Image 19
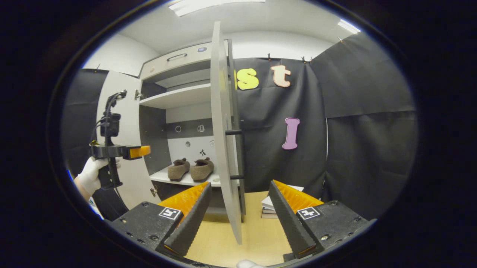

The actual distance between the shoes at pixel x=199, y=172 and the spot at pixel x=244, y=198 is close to 233 millimetres.
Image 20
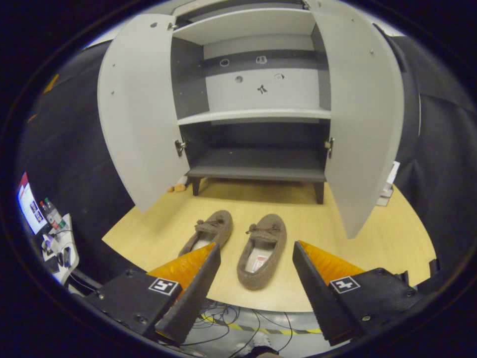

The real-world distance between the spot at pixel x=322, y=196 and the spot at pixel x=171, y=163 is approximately 488 millimetres.
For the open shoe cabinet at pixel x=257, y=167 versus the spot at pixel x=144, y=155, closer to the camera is the spot at pixel x=144, y=155.
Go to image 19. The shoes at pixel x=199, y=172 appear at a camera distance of 472 millimetres.
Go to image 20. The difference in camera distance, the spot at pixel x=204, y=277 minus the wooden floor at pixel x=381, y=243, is -172 millimetres.
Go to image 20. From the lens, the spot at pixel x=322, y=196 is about 462 millimetres away.
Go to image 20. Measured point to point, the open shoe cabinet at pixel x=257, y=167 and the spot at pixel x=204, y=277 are 451 millimetres apart.
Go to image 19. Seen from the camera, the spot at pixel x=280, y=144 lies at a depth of 960 millimetres.
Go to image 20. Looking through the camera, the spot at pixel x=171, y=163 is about 455 millimetres away.
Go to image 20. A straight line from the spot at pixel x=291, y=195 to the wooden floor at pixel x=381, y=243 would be 366 millimetres long.
